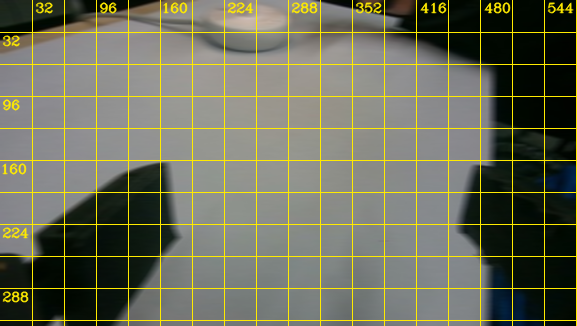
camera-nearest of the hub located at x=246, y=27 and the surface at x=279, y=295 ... surface at x=279, y=295
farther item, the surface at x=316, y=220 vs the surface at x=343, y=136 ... surface at x=343, y=136
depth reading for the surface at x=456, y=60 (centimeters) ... 40.8
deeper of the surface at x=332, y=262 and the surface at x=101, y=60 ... surface at x=101, y=60
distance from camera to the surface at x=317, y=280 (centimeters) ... 16.3
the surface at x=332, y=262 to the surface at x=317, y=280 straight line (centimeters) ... 1.5
